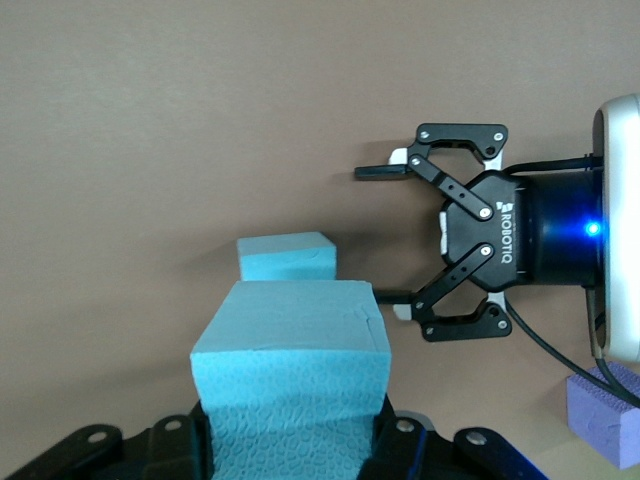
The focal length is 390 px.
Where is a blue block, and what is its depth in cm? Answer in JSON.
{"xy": [292, 255], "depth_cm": 24.1}
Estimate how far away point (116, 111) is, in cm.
25.3
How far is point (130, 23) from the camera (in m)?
0.245
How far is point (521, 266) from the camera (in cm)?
24.4
